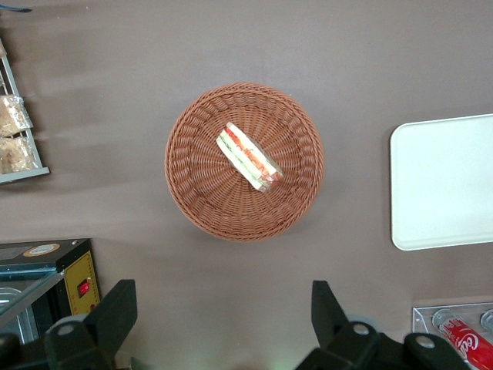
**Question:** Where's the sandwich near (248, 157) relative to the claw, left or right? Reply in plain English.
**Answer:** Right for the sandwich near (248, 157).

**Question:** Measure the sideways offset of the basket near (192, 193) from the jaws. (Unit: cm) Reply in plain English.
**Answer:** About 9.6 centimeters left.

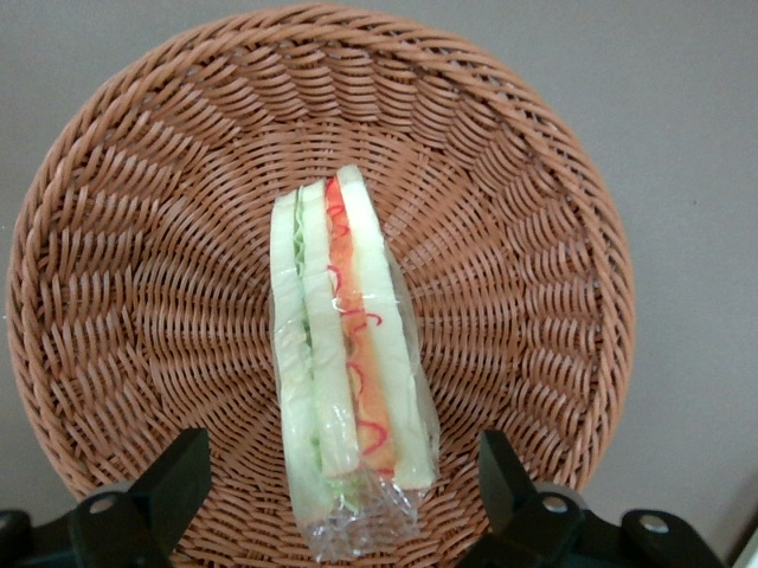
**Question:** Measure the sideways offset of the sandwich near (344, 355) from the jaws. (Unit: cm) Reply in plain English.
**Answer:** About 0.1 centimeters left.

